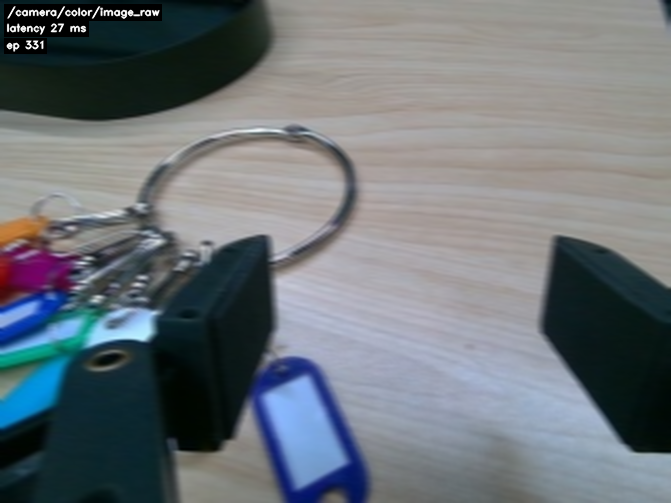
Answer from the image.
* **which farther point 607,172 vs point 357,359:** point 607,172
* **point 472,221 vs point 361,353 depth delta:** 30 mm
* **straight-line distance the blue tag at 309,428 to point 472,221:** 95 mm
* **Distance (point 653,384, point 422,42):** 247 mm
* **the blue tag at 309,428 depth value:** 123 mm
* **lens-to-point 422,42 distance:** 266 mm
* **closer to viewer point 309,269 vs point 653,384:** point 653,384
